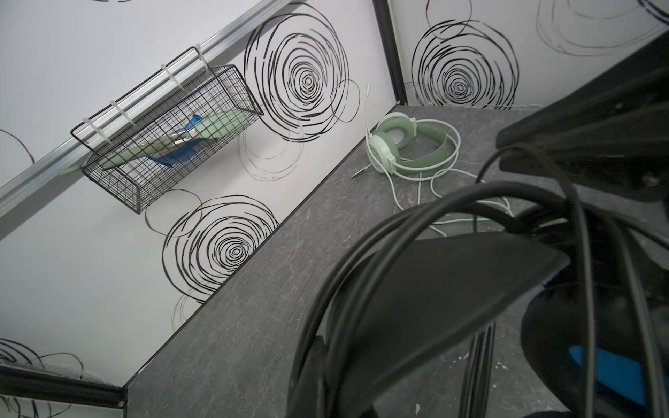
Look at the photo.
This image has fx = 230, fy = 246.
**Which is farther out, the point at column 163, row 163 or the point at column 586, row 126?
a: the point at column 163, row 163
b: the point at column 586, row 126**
a: the point at column 163, row 163

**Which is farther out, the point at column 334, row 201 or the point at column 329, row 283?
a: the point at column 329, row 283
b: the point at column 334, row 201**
b: the point at column 334, row 201

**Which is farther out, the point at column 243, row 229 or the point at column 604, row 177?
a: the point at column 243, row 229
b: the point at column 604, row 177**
a: the point at column 243, row 229

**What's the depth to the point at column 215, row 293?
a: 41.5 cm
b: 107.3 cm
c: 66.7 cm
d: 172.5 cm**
c: 66.7 cm

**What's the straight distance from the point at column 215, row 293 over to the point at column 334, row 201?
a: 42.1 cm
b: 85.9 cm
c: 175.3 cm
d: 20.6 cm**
a: 42.1 cm

